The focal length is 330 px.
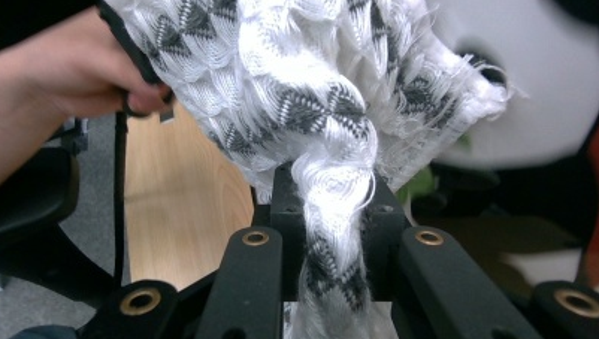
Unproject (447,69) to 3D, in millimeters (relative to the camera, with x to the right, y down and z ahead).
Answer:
(48, -32, 105)

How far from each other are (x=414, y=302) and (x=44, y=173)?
354mm

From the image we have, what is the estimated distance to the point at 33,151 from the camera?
0.843 feet

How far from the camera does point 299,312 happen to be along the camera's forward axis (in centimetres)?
8.3

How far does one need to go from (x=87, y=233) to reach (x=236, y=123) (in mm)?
1267

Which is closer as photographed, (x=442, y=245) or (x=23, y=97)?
(x=442, y=245)

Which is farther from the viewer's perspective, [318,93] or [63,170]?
[63,170]

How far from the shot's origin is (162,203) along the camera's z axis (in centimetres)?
38.5

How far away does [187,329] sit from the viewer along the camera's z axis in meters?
0.063

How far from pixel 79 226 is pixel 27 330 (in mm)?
910

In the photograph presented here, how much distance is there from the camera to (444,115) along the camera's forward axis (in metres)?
0.105

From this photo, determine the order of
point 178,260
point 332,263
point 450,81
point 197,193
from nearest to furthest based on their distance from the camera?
point 332,263, point 450,81, point 178,260, point 197,193

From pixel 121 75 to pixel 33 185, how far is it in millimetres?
182

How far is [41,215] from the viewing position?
0.278 metres

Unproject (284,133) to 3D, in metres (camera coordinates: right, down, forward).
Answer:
(-0.004, -0.009, 0.085)

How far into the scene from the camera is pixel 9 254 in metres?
0.327

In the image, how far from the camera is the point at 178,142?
0.428 meters

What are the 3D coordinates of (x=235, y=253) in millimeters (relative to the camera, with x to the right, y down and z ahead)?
(-13, 17, 67)

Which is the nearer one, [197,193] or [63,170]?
[63,170]

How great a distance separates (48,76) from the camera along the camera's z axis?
0.676 ft

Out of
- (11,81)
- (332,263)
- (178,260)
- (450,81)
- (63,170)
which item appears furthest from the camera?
(178,260)
